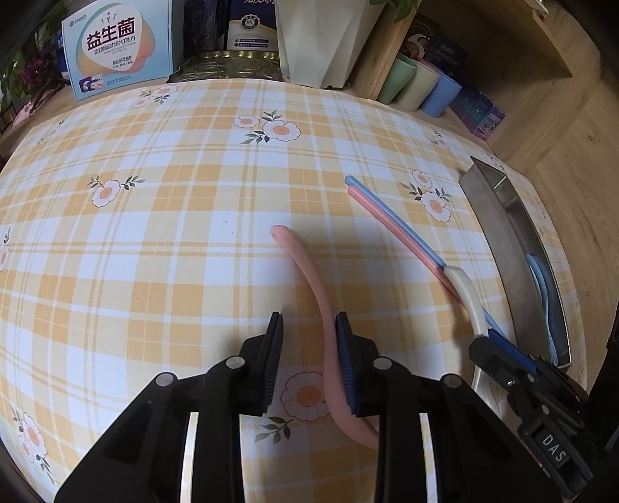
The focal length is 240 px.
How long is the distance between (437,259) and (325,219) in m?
0.097

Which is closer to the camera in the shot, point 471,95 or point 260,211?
point 260,211

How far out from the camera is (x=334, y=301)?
14.6cm

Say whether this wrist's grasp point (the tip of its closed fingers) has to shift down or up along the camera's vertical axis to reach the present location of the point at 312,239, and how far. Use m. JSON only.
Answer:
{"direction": "up", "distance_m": 0.047}

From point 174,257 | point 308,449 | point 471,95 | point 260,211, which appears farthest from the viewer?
point 471,95

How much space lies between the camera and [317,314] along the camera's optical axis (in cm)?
14.0

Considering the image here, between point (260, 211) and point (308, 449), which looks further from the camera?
point (260, 211)

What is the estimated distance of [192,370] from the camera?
109 millimetres

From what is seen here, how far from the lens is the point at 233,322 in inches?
5.00

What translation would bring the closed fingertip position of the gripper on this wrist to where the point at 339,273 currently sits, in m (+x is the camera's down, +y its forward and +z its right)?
(-0.024, 0.025, 0.021)

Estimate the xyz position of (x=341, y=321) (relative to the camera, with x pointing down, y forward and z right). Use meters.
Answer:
(0.031, 0.112, 0.016)

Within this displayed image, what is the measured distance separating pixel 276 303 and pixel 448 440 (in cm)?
11.4

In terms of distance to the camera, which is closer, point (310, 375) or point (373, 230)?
point (310, 375)

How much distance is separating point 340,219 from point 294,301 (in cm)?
7.3

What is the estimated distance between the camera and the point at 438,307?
162 millimetres

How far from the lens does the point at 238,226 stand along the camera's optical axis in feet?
0.509

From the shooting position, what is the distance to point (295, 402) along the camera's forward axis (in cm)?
11.4

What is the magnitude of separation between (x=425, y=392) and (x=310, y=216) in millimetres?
136

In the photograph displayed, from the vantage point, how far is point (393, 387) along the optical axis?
0.213 ft

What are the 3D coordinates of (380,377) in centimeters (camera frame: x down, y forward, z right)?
(4.1, 7.2, 2.5)

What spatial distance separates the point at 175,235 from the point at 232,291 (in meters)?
0.056

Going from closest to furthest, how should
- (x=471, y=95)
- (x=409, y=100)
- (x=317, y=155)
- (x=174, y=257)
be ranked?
(x=174, y=257) < (x=317, y=155) < (x=409, y=100) < (x=471, y=95)

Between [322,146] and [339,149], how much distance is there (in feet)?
0.060

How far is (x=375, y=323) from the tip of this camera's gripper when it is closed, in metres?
0.047

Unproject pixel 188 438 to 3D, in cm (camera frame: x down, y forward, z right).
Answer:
(10.0, 9.1, -6.6)

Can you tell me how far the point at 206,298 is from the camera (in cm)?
12.9

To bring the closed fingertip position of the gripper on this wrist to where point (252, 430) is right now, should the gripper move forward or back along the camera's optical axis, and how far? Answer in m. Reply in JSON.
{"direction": "back", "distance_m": 0.029}
